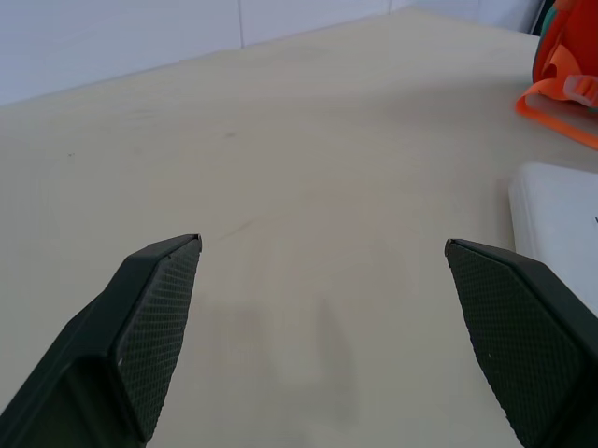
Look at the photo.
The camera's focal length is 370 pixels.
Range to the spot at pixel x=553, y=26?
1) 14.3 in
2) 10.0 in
1)
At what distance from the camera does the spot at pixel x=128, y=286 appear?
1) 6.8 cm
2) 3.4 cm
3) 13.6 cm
1)
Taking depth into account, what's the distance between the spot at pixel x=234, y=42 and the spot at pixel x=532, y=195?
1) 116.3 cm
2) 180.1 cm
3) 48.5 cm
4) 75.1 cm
3)
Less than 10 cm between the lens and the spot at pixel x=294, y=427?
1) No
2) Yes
1)
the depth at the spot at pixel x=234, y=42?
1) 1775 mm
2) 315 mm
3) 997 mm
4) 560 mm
4)
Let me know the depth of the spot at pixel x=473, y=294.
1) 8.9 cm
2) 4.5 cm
1)
